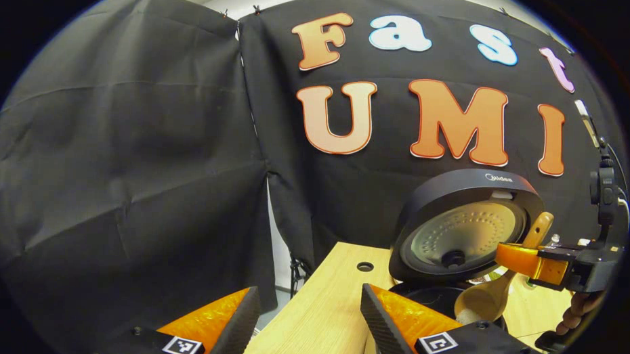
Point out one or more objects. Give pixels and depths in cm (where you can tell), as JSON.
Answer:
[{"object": "lid", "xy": [466, 222], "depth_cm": 23.5}, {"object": "spoon", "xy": [496, 287]}, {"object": "wooden table", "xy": [311, 351], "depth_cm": 30.7}]

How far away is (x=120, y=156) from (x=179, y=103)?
0.283 m

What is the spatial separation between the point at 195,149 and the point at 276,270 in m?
0.978

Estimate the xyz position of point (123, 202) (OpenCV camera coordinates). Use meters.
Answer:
(-0.493, 0.055, 0.394)

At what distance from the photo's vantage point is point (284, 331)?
14.63 inches

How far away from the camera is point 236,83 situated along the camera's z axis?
84.3 cm

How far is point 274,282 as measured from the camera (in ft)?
3.788

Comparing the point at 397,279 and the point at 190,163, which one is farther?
the point at 190,163

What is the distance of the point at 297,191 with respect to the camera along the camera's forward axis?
103.3 centimetres

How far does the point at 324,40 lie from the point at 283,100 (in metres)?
0.369

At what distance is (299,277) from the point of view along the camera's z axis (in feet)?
3.918

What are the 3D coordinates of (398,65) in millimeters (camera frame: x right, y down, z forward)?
(301, -463, 642)

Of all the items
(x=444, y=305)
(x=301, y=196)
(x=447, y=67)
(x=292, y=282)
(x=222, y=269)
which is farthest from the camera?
(x=292, y=282)

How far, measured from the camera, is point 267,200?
1.070 metres

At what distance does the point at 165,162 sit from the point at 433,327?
2.293ft

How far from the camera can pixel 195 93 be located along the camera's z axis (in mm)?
632

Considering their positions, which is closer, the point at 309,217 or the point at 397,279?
the point at 397,279

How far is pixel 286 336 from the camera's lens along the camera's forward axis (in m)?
0.353
